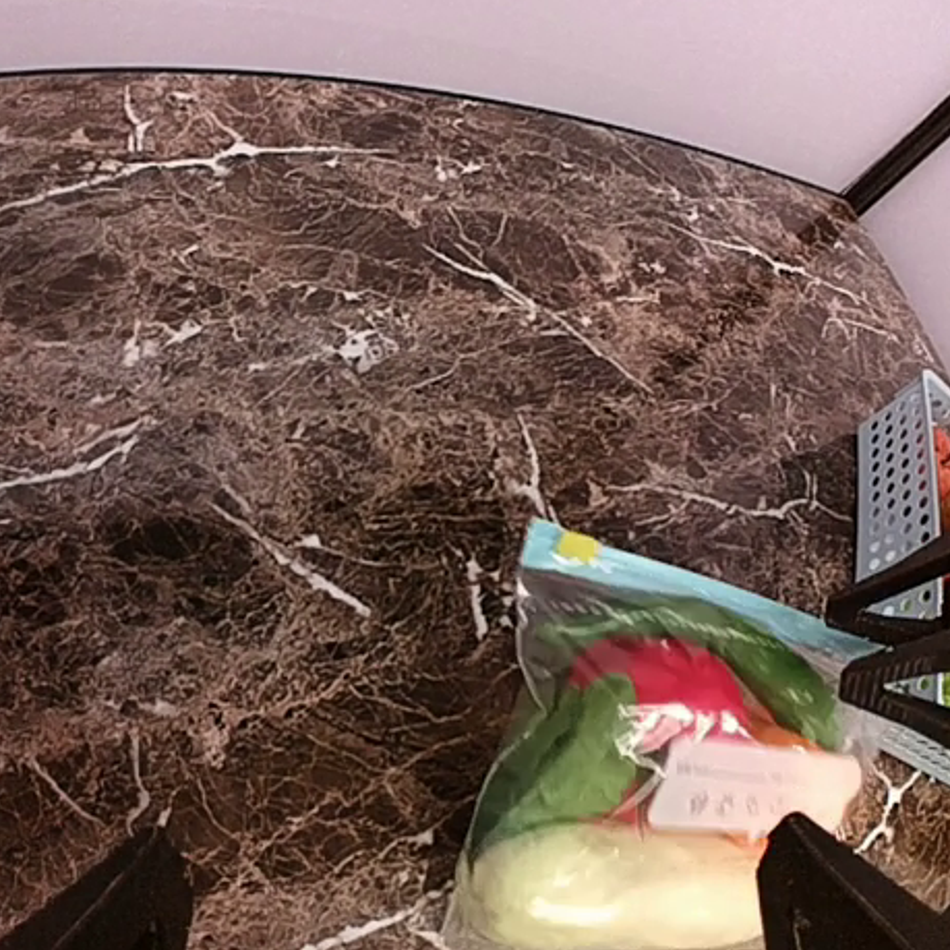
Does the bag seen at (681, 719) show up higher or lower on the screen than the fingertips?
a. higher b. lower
a. higher
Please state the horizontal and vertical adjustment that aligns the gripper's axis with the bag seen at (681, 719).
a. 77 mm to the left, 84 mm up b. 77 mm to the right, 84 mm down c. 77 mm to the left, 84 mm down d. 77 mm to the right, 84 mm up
b. 77 mm to the right, 84 mm down
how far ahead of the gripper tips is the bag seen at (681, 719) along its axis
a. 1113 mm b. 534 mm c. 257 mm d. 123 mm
d. 123 mm
